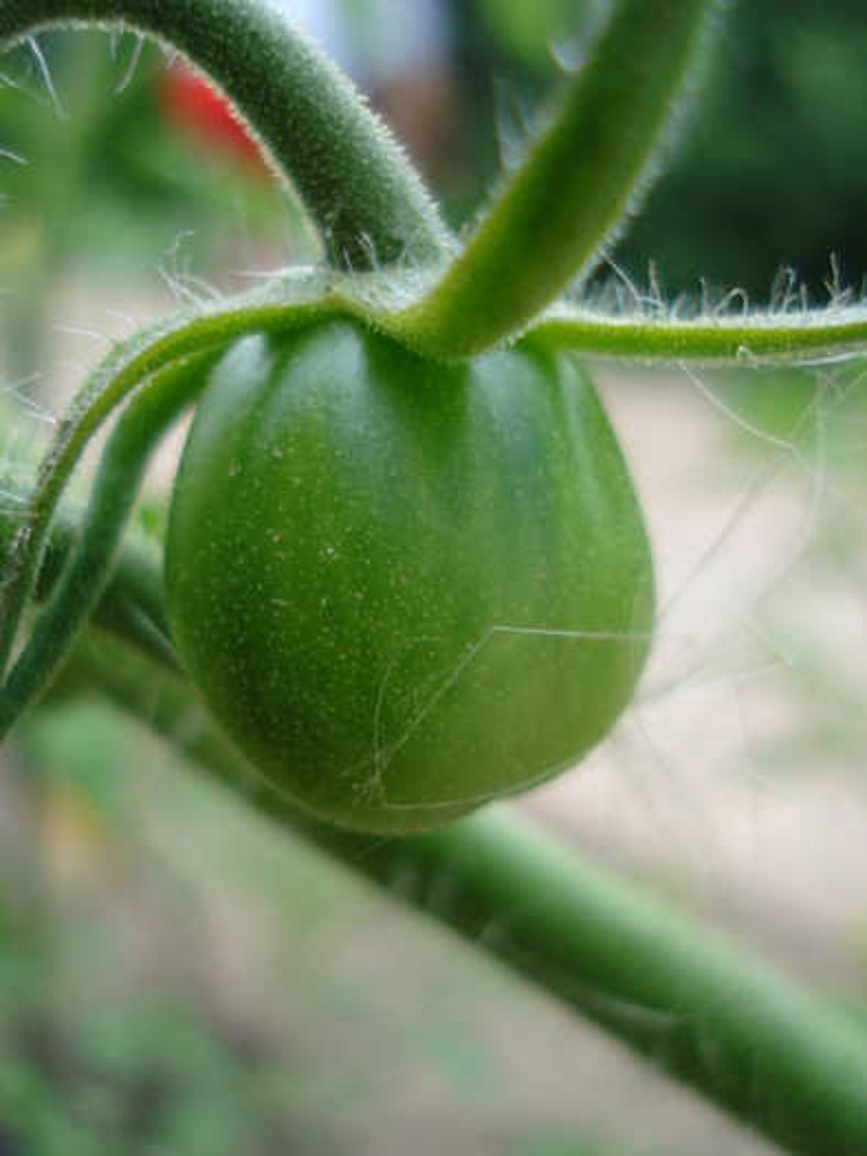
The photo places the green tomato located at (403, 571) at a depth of 9 cm.
